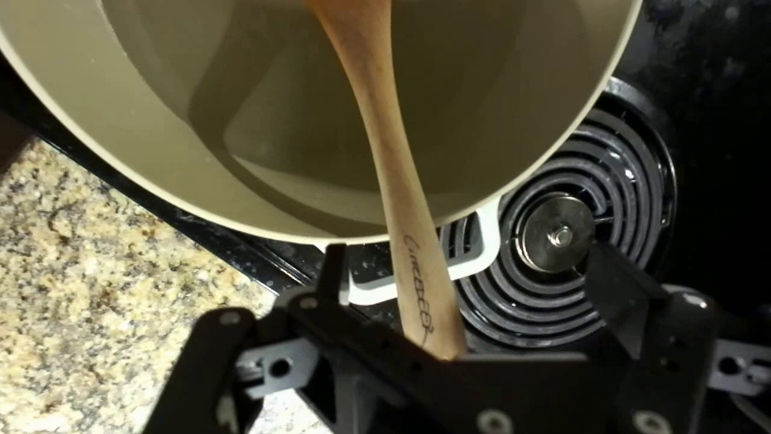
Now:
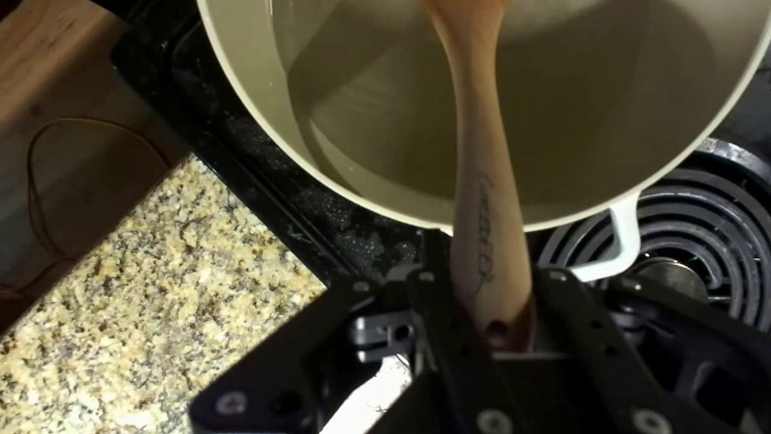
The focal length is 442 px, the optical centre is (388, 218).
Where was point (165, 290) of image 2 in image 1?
[46, 289]
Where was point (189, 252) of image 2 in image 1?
[65, 243]
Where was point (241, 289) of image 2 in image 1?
[138, 274]
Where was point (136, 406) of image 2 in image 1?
[42, 411]
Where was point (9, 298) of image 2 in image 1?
out of view
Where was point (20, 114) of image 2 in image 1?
out of view
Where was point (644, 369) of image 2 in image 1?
on the gripper
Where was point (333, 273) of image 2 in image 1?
[237, 251]
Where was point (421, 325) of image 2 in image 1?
on the gripper
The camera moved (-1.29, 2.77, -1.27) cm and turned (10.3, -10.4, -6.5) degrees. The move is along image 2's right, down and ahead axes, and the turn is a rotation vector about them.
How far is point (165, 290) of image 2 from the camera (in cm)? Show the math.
Match in image 1: (46, 289)
Lens distortion: small
Without the rotation = (46, 289) rotated by (-10.3, 10.4, 6.5) degrees = (141, 328)
Shift in y = 328 - 290 = 38 px
Pixels from centre = 328 - 218 = 110 px
Depth = (focal length * move down - pixels from centre * move ahead) / shift = (442 * 2.77 - 110 * (-1.27)) / 38 = (1224.34 - (-139.7)) / 38 = 1364.04 / 38 = 35.9 cm
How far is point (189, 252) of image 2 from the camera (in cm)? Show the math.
Match in image 1: (65, 243)
Lens distortion: small
Without the rotation = (65, 243) rotated by (-10.3, 10.4, 6.5) degrees = (165, 288)
Shift in y = 288 - 252 = 36 px
Pixels from centre = 288 - 218 = 70 px
Depth = (focal length * move down - pixels from centre * move ahead) / shift = (442 * 2.77 - 70 * (-1.27)) / 36 = (1224.34 - (-88.9)) / 36 = 1313.24 / 36 = 36.5 cm
